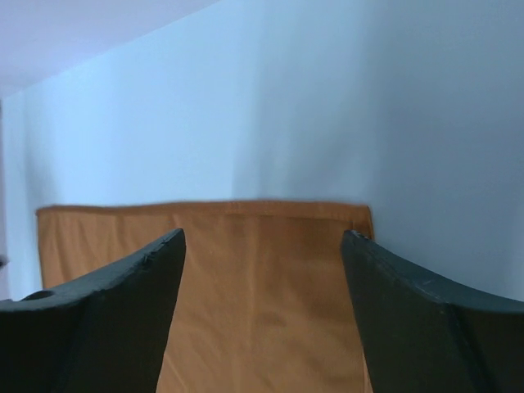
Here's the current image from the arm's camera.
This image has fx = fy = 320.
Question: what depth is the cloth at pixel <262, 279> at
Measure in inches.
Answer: about 8.0 inches

